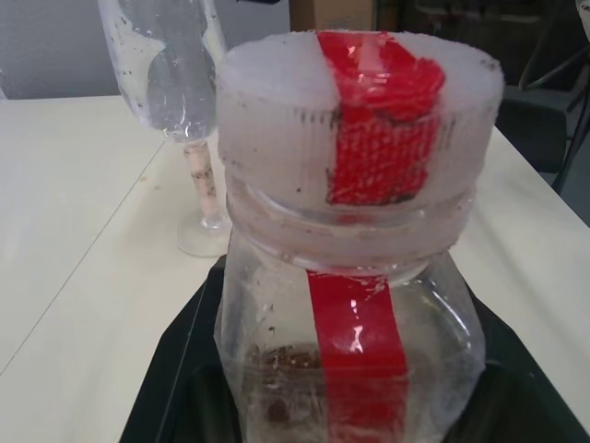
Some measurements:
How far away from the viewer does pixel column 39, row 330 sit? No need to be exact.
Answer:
About 24 cm
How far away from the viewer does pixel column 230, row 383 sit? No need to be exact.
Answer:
About 6 cm
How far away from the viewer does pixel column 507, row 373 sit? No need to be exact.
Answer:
About 6 cm
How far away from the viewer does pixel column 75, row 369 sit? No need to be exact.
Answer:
About 21 cm
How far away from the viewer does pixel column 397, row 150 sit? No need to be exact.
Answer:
About 6 cm
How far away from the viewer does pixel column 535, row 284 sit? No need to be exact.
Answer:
About 24 cm
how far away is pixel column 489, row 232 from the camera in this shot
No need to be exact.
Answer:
About 28 cm
